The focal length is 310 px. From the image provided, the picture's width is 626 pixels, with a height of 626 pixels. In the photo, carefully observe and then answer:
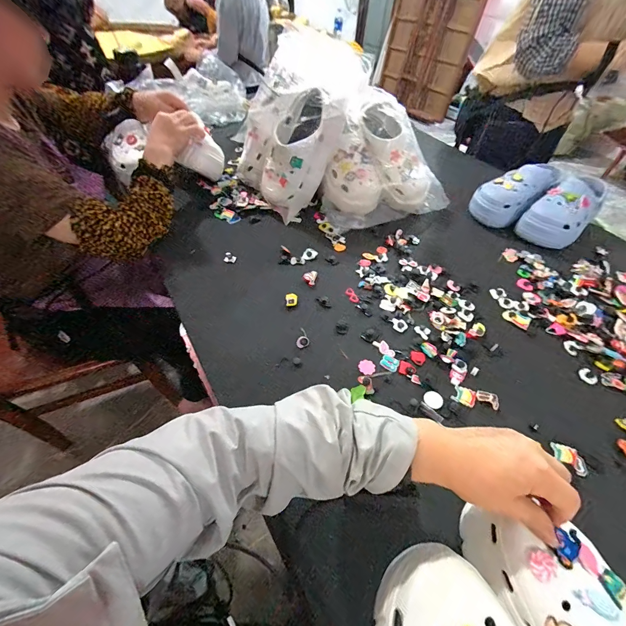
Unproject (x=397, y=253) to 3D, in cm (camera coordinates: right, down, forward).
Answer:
(17.7, -12.4, 65.9)

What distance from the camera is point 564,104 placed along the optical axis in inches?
36.38

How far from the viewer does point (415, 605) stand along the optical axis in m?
0.258

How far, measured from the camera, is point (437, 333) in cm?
52.0

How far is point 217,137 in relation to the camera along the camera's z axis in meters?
1.040

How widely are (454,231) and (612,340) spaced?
35.5cm

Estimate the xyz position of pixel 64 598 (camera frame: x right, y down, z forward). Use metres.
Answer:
(-0.112, 0.129, 0.142)

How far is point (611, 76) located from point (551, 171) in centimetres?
36.0

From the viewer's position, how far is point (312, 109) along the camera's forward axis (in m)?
0.593

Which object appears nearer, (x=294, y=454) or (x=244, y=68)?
(x=294, y=454)

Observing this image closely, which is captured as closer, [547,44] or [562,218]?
[562,218]

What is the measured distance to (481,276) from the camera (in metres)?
0.631

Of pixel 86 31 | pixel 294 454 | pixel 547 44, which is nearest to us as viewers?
pixel 294 454

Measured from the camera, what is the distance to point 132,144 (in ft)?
2.374

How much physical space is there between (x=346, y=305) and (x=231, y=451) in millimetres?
360

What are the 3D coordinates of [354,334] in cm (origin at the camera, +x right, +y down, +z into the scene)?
(6.8, 3.5, 52.1)

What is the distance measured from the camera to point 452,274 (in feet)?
2.055

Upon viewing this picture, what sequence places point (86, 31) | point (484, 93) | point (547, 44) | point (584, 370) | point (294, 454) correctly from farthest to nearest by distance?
point (86, 31) → point (484, 93) → point (547, 44) → point (584, 370) → point (294, 454)

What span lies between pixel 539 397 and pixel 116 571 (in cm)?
53.3

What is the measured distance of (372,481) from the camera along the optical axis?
266mm

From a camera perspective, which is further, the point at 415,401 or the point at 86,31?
the point at 86,31

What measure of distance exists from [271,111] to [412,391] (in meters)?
0.639

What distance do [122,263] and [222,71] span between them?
0.869m
